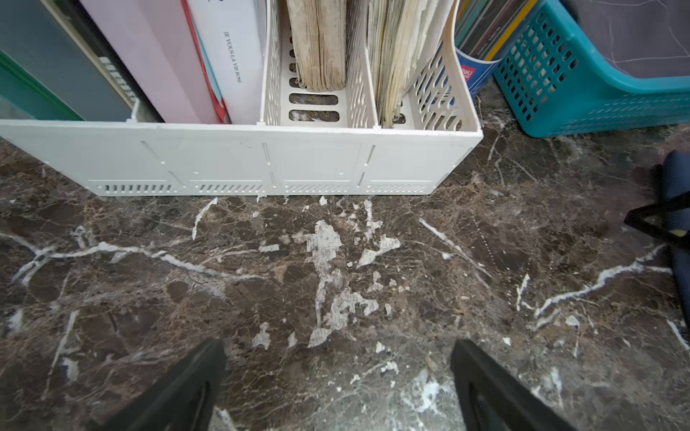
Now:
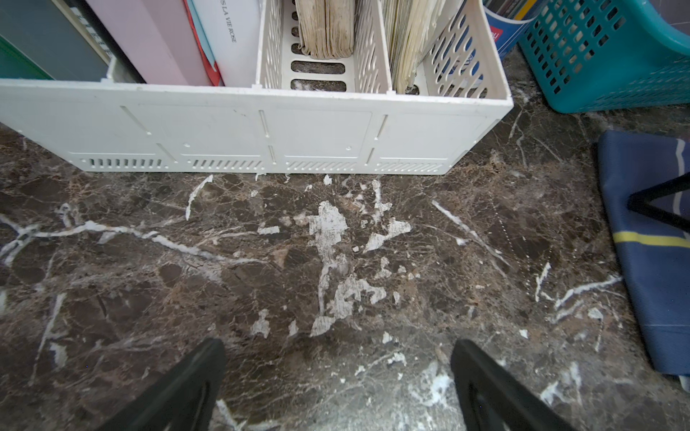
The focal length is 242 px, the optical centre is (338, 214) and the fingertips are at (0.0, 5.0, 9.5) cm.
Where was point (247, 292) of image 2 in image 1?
[249, 306]
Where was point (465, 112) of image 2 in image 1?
[442, 143]
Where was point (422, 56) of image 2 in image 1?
[406, 90]
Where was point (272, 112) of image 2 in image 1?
[274, 144]
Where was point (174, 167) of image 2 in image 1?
[183, 191]
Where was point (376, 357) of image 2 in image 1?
[370, 366]
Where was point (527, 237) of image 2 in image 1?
[507, 250]
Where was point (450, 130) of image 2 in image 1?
[430, 157]
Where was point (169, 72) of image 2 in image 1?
[182, 109]
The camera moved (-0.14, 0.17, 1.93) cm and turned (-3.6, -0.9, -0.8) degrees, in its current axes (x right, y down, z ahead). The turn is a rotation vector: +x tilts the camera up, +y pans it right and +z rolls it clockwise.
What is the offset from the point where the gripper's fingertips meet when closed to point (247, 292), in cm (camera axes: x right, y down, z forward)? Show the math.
In image 1: (249, 306)
Lens distortion: small
Without the rotation = (249, 306) rotated by (3.6, 0.9, 0.8) degrees = (254, 287)
Disparity in x = 254 - 247 = 7 px, too small to triangulate
Depth by eye ~ 19.0 cm
Right of the camera ~ -7.1 cm
Down from the camera ~ 5.7 cm
From the fingertips = (right, down, depth) - fingertips = (-7.1, 5.7, 19.0) - (0.0, 5.0, 9.5) = (-7.1, 0.7, 9.5) cm
Between the fingers? no
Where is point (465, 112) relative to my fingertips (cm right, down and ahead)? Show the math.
In image 1: (442, 143)
Lens distortion: small
Without the rotation = (442, 143) rotated by (3.6, 0.9, 0.8) degrees = (450, 127)
Disparity in x = 450 - 465 = -15 px
Pixels from centre = 450 - 338 = 112 px
Depth = (focal length * move right - pixels from centre * move ahead) / disparity = (242 * (-0.14) - 112 * 1.93) / (-15) = (-33.88 - 216.16) / (-15) = -250.04 / (-15) = 16.7 cm
Right of the camera ~ 8.8 cm
Down from the camera ~ -6.6 cm
From the fingertips = (right, down, depth) - fingertips = (8.8, -6.6, 16.7) - (0.0, 5.0, 9.5) = (8.8, -11.6, 7.2) cm
Between the fingers? no
